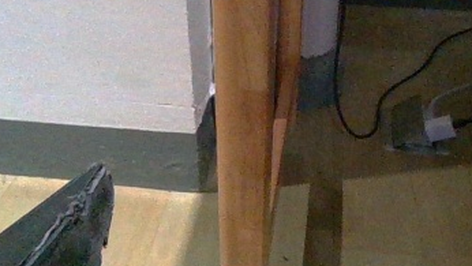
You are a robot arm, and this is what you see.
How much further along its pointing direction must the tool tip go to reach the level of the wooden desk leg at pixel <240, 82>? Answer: 228 mm
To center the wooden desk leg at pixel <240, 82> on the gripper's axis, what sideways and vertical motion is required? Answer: 33 mm left; 113 mm down
